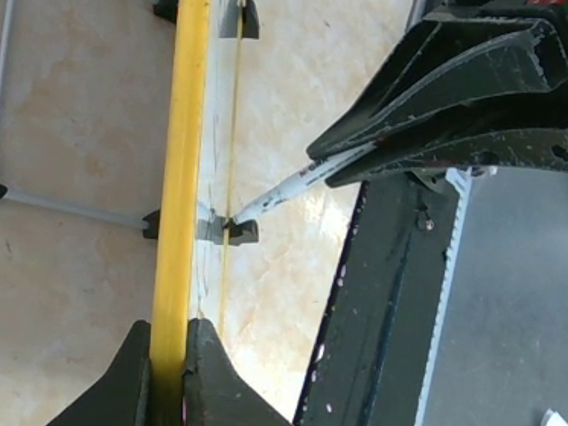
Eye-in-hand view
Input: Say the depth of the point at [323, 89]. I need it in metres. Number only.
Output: 0.536
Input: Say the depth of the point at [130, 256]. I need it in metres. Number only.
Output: 0.377
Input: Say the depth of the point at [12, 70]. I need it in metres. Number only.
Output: 0.342
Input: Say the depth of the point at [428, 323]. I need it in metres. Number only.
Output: 0.574
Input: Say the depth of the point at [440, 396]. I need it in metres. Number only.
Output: 0.568
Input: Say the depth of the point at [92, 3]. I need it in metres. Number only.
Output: 0.388
